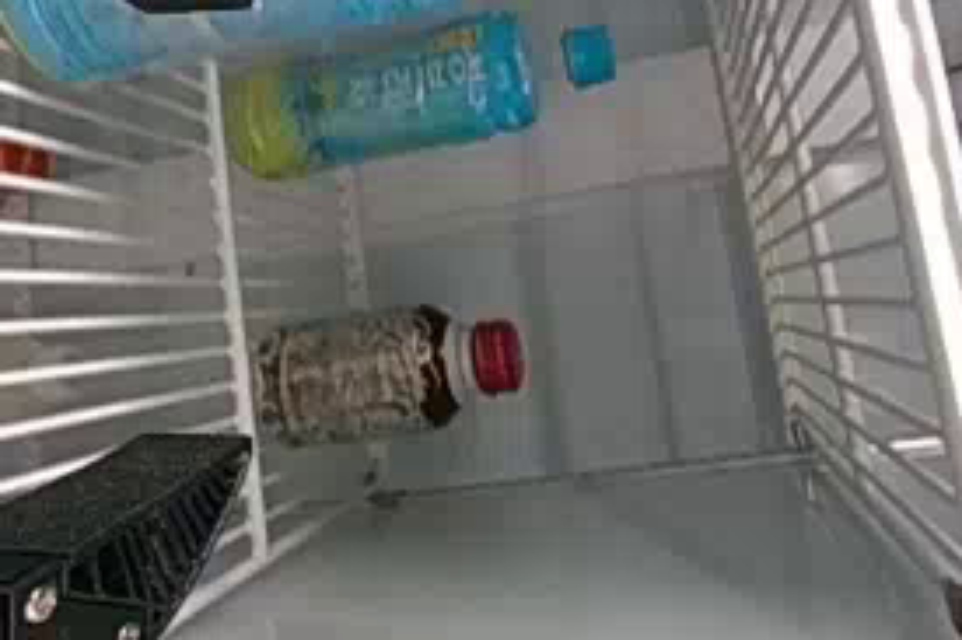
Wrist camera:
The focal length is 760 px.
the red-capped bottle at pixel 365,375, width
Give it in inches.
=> 2.4 in
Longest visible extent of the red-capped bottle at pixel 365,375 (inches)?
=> 5.1 in
